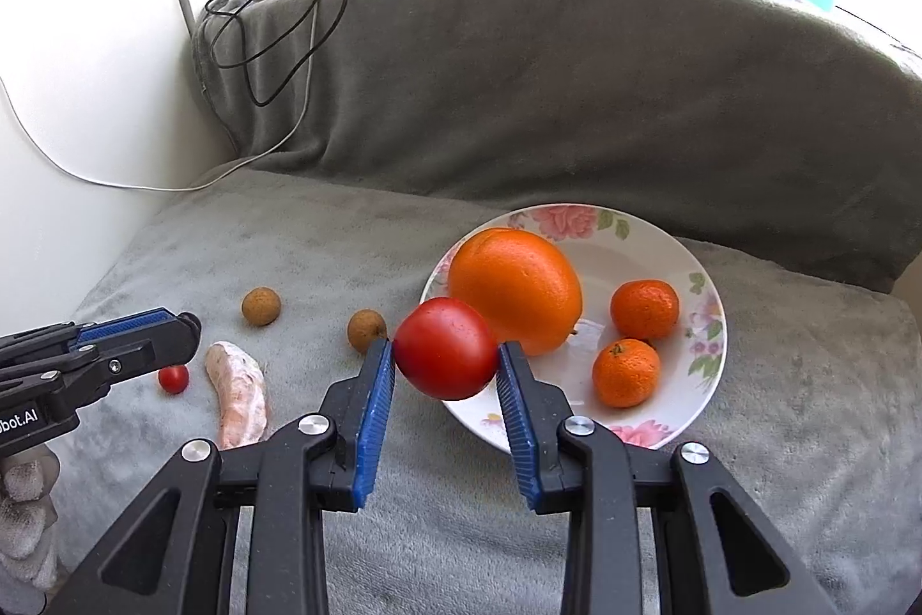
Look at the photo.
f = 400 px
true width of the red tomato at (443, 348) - 3.1 centimetres
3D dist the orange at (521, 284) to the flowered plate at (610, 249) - 10.1 centimetres
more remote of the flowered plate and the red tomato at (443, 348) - the flowered plate
